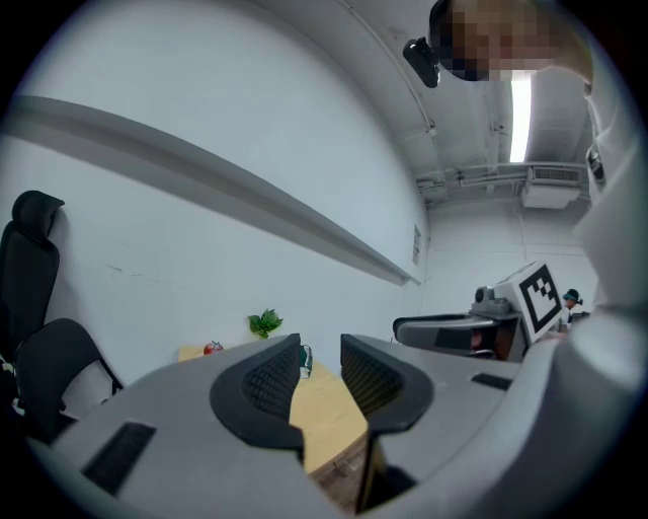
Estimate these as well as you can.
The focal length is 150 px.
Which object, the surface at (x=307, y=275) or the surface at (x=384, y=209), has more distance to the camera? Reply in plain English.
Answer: the surface at (x=384, y=209)
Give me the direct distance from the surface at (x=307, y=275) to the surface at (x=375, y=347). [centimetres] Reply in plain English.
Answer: Just about 86.1 cm.
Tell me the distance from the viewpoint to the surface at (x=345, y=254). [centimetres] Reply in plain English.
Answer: Roughly 116.9 cm.
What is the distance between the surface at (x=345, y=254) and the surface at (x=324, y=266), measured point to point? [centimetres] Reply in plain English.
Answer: Just about 23.3 cm.
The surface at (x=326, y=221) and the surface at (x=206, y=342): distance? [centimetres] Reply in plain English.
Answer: They're about 87.5 cm apart.
